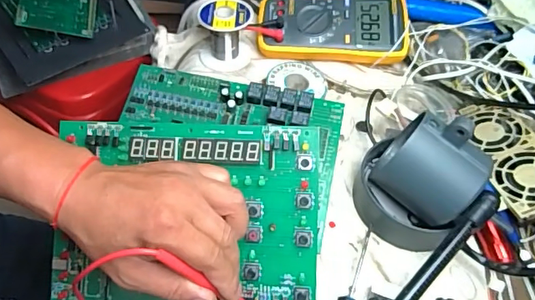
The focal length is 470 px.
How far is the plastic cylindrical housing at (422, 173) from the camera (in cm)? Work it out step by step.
Edges: (471, 122), (373, 233)
True size ≈ 13.4 cm
Size in pixels = √((471 − 373)² + (233 − 122)²) = 148 px
Distance = focal length × true size / size in pixels = 470 × 13.4 / 148 = 42.6 cm
